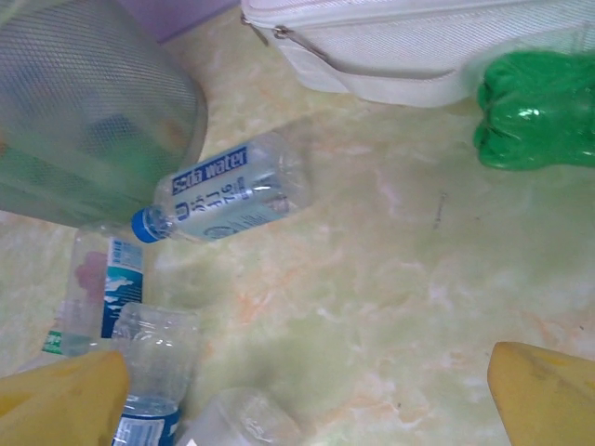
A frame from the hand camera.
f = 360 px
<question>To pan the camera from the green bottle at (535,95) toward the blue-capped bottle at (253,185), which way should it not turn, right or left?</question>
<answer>Right</answer>
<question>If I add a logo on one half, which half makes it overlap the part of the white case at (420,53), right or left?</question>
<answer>Right</answer>
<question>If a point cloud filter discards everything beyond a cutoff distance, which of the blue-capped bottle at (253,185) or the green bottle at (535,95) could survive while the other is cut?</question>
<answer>The green bottle</answer>
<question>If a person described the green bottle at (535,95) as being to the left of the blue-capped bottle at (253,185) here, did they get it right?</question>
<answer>No</answer>
